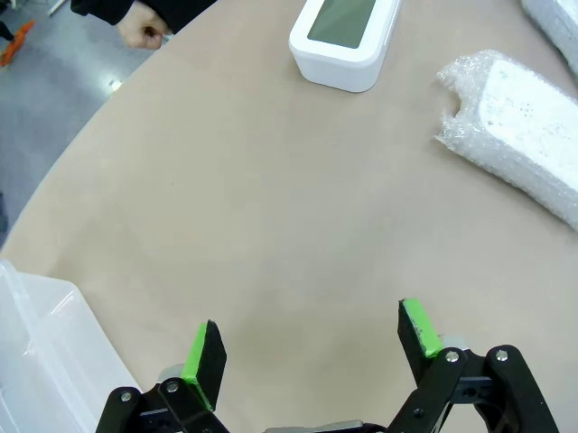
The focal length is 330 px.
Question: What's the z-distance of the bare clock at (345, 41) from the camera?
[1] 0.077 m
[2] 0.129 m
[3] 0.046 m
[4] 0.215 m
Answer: [4]

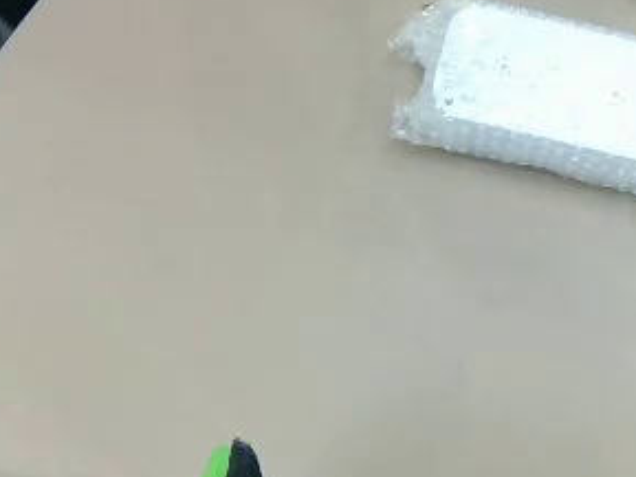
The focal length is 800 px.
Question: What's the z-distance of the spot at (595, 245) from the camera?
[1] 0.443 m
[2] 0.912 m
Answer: [1]

